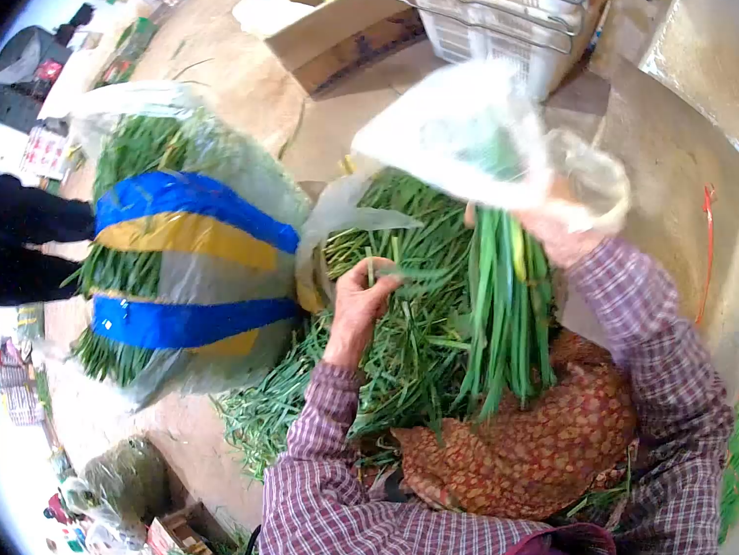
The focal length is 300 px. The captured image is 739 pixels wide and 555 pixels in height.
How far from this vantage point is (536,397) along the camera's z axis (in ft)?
0.960

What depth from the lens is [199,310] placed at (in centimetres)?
37.1

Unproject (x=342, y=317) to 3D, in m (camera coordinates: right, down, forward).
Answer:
(-0.034, 0.048, 0.370)

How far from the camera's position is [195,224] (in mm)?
343

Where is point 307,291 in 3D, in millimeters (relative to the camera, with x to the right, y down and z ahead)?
(-134, 29, 646)

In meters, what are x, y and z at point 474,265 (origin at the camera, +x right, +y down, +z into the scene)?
(0.083, -0.009, 0.232)

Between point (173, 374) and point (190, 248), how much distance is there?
0.564 feet

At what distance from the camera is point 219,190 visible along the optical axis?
1.239ft

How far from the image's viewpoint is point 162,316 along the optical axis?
1.081 ft

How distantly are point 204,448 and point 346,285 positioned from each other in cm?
98.4

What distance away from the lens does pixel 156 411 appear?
3.203ft

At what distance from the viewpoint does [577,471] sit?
208mm

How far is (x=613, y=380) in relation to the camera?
223 mm

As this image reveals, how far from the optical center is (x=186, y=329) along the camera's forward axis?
0.360m

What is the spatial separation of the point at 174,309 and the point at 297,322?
0.342 metres

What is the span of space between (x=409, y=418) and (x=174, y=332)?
41.8 centimetres
